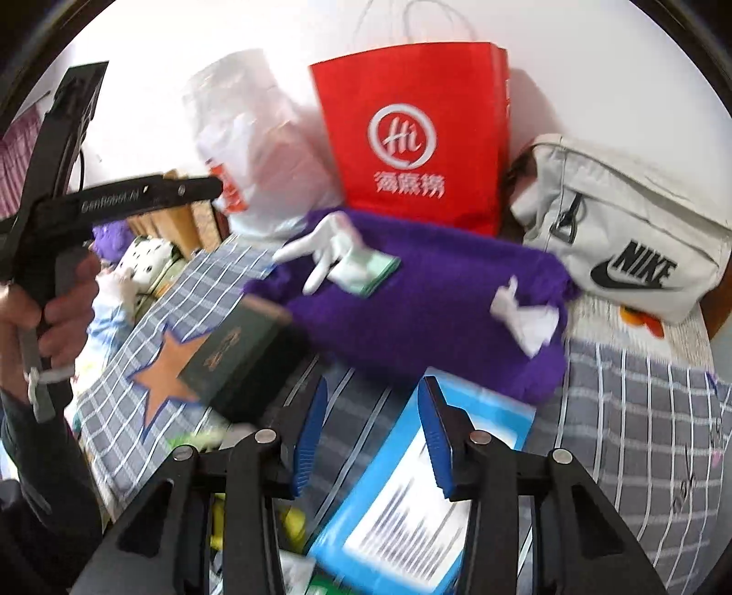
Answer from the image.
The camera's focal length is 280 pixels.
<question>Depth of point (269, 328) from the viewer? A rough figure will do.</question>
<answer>Roughly 25 cm.</answer>
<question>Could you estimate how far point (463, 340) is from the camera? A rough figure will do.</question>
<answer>Roughly 27 cm.</answer>
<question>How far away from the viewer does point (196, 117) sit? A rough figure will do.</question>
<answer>Roughly 28 cm.</answer>
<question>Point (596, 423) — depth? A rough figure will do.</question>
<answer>Roughly 18 cm.</answer>
